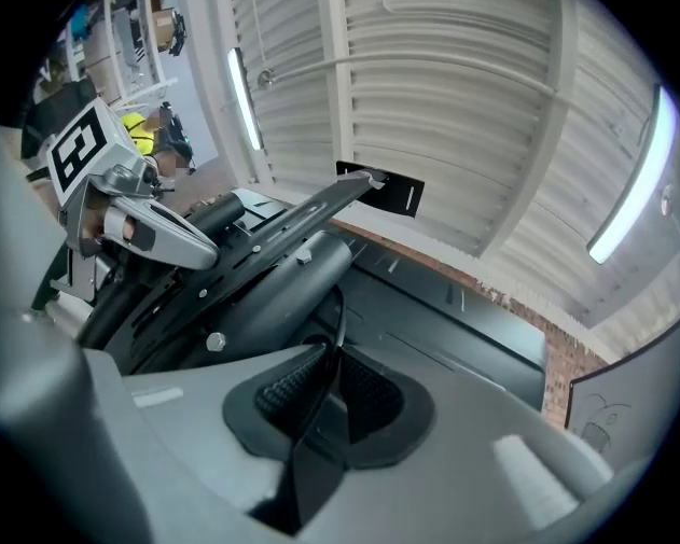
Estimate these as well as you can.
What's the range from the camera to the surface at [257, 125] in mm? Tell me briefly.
About 1197 millimeters from the camera.
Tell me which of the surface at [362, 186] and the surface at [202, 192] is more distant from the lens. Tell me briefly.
The surface at [202, 192] is more distant.
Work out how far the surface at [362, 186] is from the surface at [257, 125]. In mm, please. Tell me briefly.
It's about 1828 millimeters.
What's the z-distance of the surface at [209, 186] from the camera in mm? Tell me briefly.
The surface at [209, 186] sits about 2436 millimeters away.
